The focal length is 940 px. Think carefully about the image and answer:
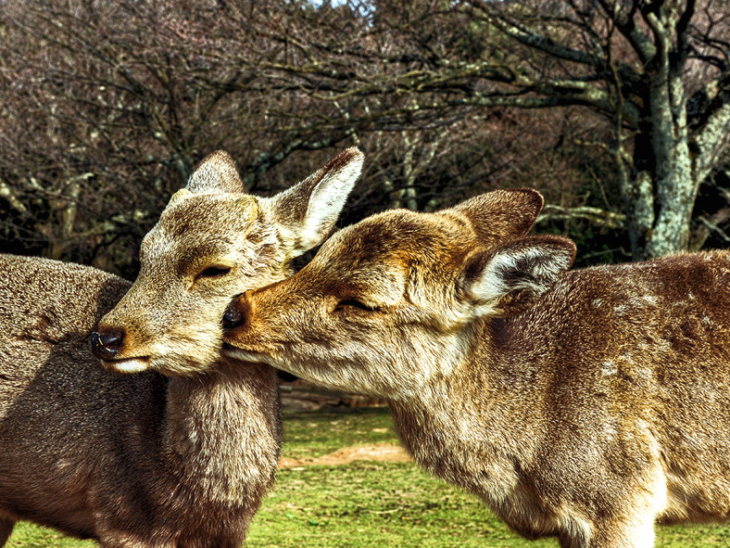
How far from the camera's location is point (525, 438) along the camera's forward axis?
4144 millimetres

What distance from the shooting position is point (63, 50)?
49.8 feet

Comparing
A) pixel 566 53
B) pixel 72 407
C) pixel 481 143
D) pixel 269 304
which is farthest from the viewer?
pixel 481 143

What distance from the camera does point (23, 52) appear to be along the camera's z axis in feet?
57.9

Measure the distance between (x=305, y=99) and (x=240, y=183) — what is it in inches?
375

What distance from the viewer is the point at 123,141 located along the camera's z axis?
15433 millimetres

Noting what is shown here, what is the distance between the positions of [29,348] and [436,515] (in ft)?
16.4

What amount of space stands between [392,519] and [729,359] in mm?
4914

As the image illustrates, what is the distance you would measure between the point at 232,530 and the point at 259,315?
1179 mm

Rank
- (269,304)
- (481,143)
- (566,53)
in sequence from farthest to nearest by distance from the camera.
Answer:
(481,143)
(566,53)
(269,304)

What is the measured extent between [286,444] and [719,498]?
8787mm

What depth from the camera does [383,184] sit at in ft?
48.5

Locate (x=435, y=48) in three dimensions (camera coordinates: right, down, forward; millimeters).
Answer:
(983, -3122, 13061)

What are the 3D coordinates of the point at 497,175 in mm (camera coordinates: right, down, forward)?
(2240, -1655, 15864)

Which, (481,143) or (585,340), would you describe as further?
(481,143)

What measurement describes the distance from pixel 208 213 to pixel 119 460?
1276 millimetres

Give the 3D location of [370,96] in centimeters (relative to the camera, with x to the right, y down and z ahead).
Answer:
(7, -259, 1377)

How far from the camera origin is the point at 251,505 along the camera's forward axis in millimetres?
4444

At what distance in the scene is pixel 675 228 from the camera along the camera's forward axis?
12.2m

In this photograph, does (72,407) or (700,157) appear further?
(700,157)

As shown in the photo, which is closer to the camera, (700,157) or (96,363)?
(96,363)

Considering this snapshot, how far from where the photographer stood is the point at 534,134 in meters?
18.1

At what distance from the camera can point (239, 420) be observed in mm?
4328
